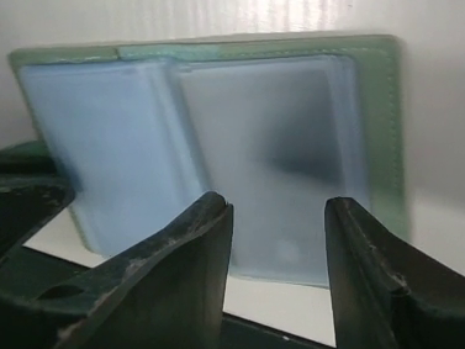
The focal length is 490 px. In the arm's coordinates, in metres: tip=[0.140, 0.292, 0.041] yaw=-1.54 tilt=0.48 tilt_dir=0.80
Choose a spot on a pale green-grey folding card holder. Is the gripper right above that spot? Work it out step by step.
Pale green-grey folding card holder: at (279, 123)
Going straight down, the gripper lands at: (303, 163)
Offset right in the image ≈ -0.009 m
Offset up in the image ≈ 0.013 m
Image right, in the arm's axes = (cos(yaw), sin(yaw)) = (cos(-1.54), sin(-1.54)) = (0.031, -1.000)
Image up, in the arm's axes = (-sin(yaw), cos(yaw)) = (1.000, 0.031)
Move = offset right × image right + offset up × image up = -0.009 × (0.031, -1.000) + 0.013 × (1.000, 0.031) = (0.013, 0.009) m
New position = tip + move = (0.140, 0.292) + (0.013, 0.009) = (0.153, 0.301) m
Length of the move = √(0.013² + 0.009²) = 0.016 m
Lined up (within 0.02 m)? 0.016 < 0.02, so yes
